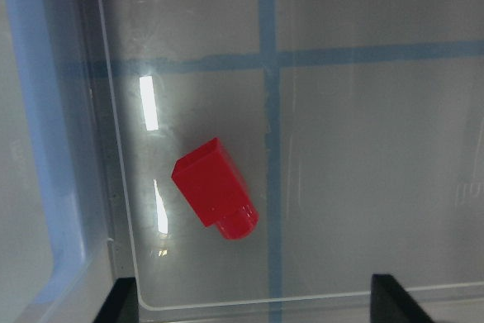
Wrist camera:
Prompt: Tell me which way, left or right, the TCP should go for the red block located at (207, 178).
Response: Left, as far as I can tell.

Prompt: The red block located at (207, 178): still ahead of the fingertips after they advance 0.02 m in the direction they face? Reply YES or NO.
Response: YES

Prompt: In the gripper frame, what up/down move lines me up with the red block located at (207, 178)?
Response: Move 0.035 m up.

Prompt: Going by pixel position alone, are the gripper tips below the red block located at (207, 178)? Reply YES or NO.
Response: YES.

